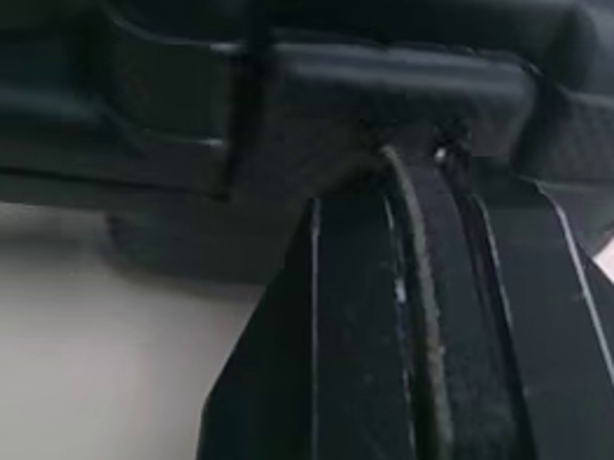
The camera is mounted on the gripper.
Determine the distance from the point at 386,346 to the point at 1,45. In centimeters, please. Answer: approx. 5.7 centimeters
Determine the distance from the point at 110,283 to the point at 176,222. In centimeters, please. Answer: approx. 2.2 centimeters
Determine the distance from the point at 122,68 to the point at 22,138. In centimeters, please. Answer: approx. 1.5 centimeters
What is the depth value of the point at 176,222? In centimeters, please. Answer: approx. 10.7 centimeters
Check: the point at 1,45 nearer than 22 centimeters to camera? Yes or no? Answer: yes
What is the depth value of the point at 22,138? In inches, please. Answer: approx. 3.7 inches
